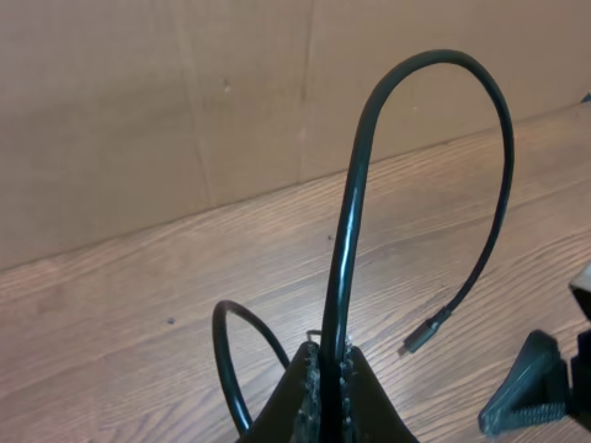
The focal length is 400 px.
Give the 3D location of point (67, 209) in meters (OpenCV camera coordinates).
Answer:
(-0.291, -0.015, 0.542)

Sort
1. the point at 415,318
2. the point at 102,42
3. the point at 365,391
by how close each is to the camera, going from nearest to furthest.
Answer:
the point at 365,391 → the point at 102,42 → the point at 415,318

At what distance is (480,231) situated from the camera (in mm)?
647

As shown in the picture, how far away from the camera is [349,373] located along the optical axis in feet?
0.246

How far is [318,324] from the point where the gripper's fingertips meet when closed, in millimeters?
479

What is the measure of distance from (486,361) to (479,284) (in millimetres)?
116

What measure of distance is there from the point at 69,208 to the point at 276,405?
0.557 m

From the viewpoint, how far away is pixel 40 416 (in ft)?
1.628

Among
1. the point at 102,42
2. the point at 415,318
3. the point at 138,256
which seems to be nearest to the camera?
the point at 102,42

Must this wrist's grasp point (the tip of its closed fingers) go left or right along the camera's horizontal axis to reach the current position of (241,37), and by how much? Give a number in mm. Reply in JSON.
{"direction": "left", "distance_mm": 64}

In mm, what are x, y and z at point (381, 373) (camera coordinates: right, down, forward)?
(115, 204, 527)

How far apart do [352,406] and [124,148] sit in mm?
493

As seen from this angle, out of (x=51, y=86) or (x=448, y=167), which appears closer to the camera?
(x=51, y=86)

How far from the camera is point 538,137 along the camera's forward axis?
2.514 feet

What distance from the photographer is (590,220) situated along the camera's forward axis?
0.665m

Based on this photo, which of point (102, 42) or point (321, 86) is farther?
point (321, 86)

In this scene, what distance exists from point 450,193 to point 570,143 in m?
0.320

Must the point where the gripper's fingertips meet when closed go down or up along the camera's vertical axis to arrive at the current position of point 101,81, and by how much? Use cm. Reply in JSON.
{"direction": "up", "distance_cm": 17.4}

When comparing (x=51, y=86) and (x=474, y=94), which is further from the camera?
(x=474, y=94)

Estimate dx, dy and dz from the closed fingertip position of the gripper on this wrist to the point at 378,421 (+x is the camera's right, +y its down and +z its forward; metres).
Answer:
(0.004, -0.004, -0.036)

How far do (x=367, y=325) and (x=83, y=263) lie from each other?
41.3cm

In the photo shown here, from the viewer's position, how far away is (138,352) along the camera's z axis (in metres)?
0.536

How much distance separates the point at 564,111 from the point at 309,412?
986mm

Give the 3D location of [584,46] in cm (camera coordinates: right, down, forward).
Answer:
(51.2, -31.2, 65.5)

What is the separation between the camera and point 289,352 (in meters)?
0.539

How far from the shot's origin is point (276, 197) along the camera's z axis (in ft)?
2.190

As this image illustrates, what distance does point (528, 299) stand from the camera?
0.586 meters
